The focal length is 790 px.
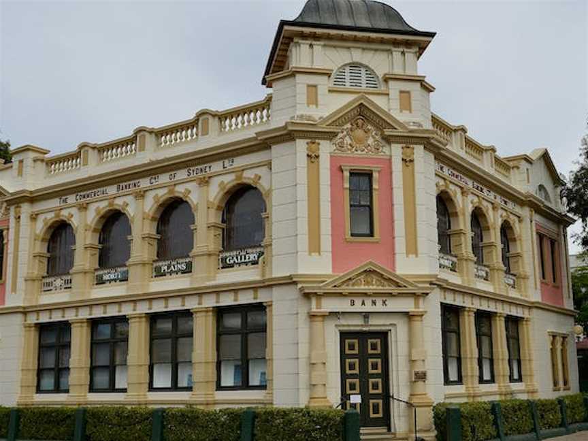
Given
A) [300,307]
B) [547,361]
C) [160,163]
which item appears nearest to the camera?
[300,307]

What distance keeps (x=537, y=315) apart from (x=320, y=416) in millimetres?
14738

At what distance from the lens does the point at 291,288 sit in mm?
22000

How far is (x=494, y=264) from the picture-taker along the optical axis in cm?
2822

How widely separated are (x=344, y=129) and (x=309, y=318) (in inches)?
221

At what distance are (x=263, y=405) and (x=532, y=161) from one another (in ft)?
54.5

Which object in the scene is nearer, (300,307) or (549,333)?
(300,307)

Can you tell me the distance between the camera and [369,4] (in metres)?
25.3

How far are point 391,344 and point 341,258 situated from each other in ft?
9.07

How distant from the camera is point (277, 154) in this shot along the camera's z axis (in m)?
23.0

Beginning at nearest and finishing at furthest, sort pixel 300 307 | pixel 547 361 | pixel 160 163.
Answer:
pixel 300 307
pixel 160 163
pixel 547 361

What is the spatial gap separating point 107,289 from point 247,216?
19.6ft

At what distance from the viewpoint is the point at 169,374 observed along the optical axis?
24969mm

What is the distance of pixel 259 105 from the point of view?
24297 millimetres

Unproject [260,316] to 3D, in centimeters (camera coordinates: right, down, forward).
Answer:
(-98, 286, 2336)

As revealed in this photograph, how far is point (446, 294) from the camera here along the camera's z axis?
80.1 ft

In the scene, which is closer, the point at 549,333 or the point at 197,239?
the point at 197,239

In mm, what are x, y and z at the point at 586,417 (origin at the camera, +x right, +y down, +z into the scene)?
(10710, 7202, 28797)

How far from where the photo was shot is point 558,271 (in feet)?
112

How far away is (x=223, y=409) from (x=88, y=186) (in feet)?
35.3

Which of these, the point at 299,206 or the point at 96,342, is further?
the point at 96,342

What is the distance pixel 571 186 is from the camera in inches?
1325

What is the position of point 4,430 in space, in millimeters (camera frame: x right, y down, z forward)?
(-9408, 6821, 25594)
